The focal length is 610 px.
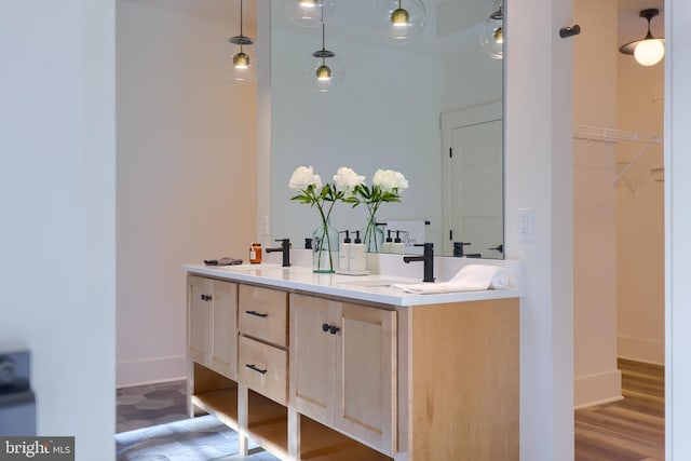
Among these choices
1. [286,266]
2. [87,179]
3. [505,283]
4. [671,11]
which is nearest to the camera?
[87,179]

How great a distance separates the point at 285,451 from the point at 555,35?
1961 millimetres

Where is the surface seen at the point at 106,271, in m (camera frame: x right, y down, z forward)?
(-0.16, 0.03, 0.40)

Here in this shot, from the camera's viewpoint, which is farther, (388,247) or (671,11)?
(388,247)

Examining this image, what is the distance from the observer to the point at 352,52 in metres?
3.21

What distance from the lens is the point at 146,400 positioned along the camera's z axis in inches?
147

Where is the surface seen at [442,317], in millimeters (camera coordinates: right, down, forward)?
(319, 288, 2006)

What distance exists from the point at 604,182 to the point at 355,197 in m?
1.71

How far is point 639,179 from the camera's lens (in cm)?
478

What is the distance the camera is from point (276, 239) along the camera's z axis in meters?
3.67

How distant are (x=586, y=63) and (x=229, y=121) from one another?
2.45 m

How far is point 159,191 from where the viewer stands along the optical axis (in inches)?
165

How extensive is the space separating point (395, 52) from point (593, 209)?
5.33 ft

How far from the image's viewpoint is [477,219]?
8.05 feet

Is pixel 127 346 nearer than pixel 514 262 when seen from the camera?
No

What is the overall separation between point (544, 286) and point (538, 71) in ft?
2.59

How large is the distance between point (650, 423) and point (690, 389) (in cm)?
237

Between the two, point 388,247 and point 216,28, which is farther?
point 216,28

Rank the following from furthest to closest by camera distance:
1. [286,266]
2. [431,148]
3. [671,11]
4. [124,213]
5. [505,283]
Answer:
[124,213] > [286,266] > [431,148] > [505,283] > [671,11]

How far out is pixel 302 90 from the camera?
11.5ft

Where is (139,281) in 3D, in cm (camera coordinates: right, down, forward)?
(-140, 34, 413)

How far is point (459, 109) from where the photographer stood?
2.59 meters

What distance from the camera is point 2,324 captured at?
1.21 ft
